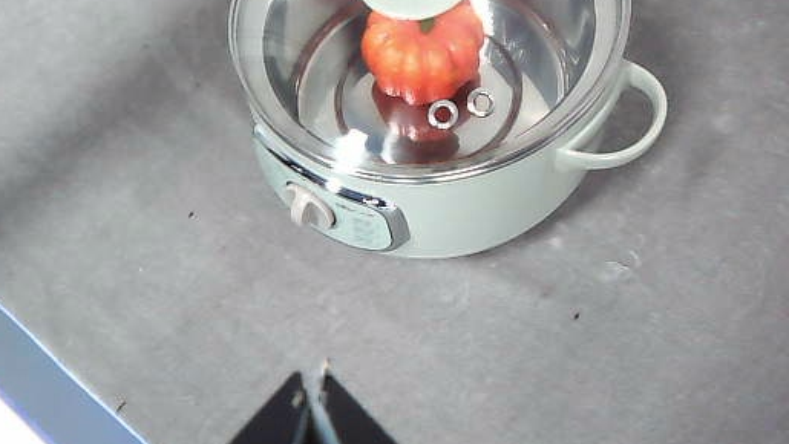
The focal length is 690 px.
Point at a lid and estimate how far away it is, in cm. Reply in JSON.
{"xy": [530, 0], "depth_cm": 47.1}
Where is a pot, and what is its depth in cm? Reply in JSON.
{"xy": [445, 121], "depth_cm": 48.6}
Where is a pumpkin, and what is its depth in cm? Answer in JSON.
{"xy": [422, 45], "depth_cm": 44.4}
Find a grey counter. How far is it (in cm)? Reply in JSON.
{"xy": [86, 169], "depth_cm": 59.1}
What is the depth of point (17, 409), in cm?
51.8
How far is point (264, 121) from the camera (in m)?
0.419
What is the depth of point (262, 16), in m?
0.449
